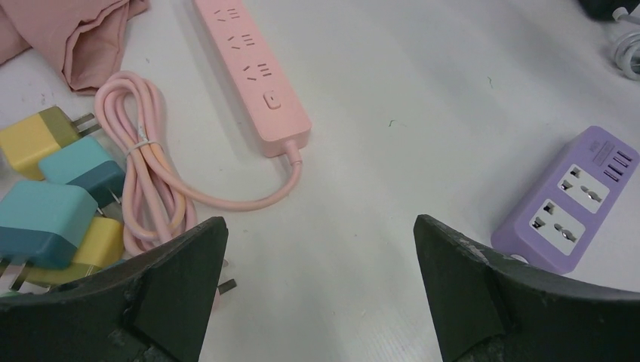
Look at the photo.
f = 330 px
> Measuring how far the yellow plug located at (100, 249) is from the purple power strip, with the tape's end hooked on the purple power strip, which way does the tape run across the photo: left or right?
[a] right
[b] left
b
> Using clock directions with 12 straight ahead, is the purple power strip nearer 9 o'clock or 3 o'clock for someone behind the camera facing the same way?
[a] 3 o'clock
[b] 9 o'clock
a
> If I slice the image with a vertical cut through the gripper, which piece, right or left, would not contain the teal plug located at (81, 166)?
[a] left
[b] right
b
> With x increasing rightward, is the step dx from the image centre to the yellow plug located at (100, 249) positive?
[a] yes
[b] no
b
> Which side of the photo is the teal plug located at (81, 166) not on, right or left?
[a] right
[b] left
a
